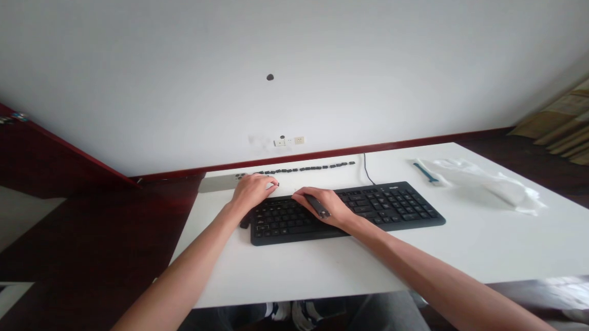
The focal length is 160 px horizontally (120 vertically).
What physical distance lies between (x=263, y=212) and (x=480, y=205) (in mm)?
531

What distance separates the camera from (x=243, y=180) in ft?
1.300

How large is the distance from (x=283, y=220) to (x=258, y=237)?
7.6cm

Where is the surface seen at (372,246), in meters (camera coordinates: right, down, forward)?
(0.139, 0.194, 0.294)

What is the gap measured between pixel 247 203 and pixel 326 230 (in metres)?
0.195

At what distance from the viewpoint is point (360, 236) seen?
300mm

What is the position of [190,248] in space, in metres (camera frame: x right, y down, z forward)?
(-0.195, 0.206, 0.269)

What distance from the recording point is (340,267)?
0.300 metres

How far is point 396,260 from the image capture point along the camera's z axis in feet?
0.898

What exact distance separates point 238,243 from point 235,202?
121 mm

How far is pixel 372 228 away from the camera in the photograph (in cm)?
30.6

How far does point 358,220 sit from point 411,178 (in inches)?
10.94

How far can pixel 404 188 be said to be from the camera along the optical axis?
0.437 meters

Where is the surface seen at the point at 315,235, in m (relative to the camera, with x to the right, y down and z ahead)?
(0.044, 0.204, 0.349)

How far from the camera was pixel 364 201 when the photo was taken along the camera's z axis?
1.341ft

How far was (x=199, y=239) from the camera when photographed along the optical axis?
286 millimetres

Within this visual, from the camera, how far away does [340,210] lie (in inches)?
12.93

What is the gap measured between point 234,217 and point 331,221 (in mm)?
204
